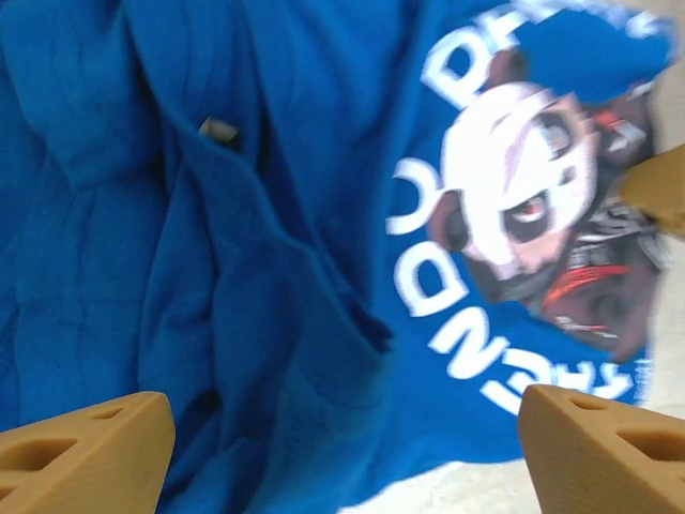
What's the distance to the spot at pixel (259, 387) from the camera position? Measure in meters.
0.135
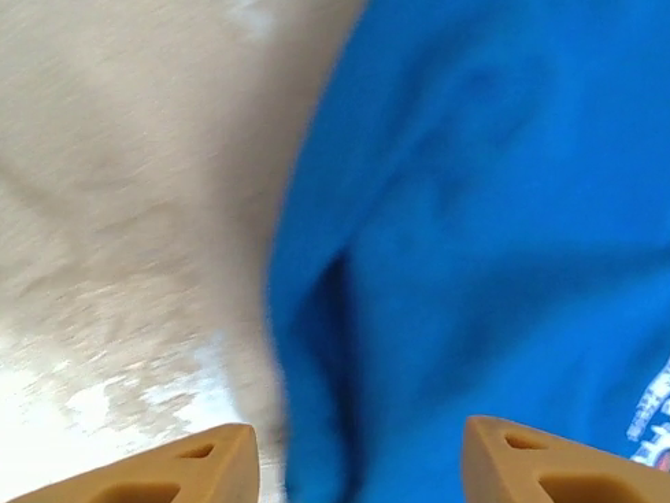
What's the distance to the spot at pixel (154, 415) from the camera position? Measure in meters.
0.138
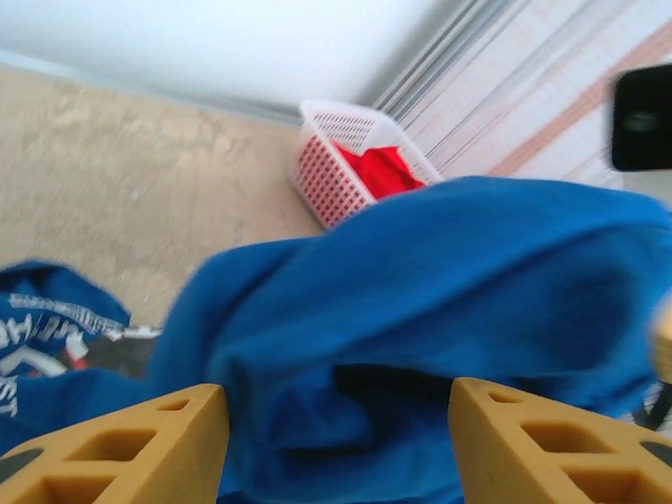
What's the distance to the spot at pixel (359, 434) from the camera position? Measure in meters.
0.104
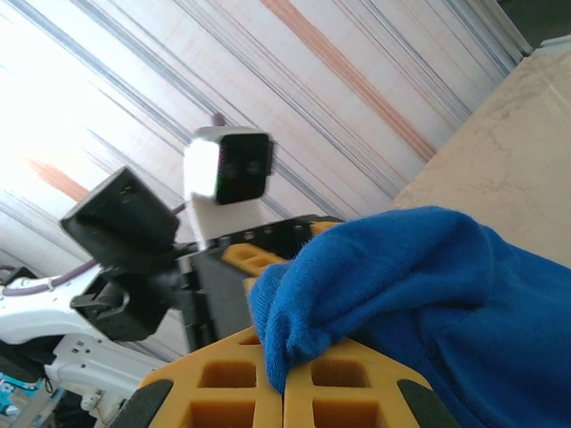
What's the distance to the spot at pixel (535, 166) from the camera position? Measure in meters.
0.461
